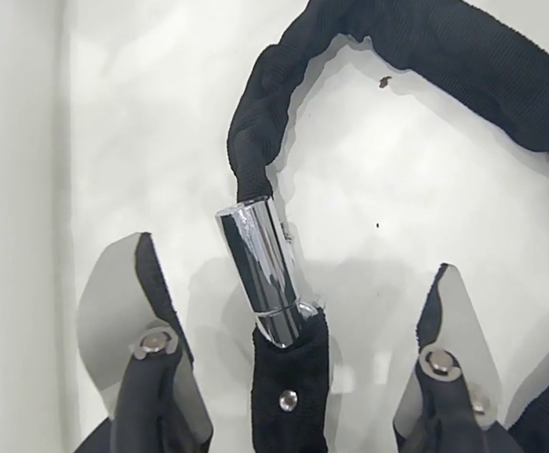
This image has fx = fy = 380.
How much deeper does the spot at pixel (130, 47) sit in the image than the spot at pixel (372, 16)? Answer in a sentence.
Behind the spot at pixel (372, 16), at a greater camera distance, sits the spot at pixel (130, 47), by 41 mm.
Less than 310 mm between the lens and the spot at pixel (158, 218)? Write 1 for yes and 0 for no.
1
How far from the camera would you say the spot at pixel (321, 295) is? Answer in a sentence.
The camera depth at the spot at pixel (321, 295) is 149 mm.
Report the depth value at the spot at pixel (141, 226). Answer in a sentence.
The spot at pixel (141, 226) is at a depth of 171 mm.
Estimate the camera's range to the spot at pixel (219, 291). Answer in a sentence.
The spot at pixel (219, 291) sits 155 mm from the camera.
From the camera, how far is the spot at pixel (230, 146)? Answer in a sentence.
Along the camera's viewing axis, the spot at pixel (230, 146) is 158 mm out.
